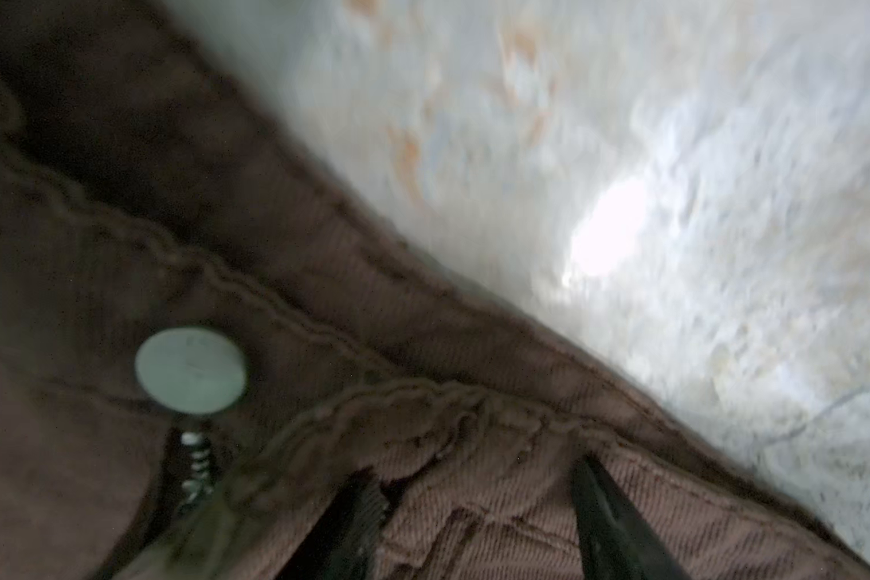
1. Find the metal button. Give the pixel, then the depth in mm.
189,369, 79 mm
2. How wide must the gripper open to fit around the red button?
The camera can't see the red button from here.
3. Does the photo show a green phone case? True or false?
False
